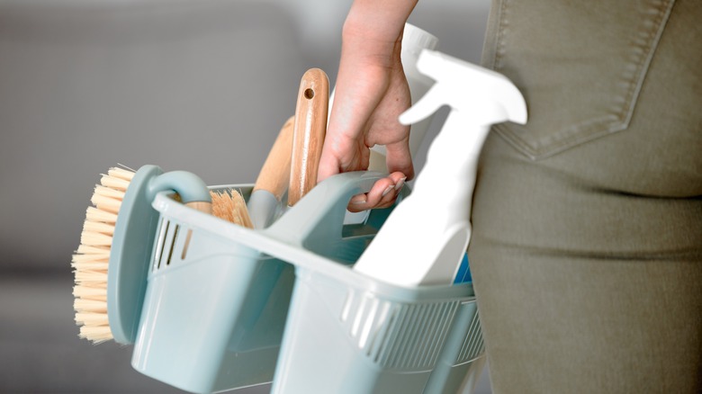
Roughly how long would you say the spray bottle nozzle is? About 9.5 cm
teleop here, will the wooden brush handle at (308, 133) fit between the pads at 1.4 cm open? No
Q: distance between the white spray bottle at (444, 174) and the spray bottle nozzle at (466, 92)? About 7.6 cm
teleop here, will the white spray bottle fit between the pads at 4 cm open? No
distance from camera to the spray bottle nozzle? About 101.7 cm
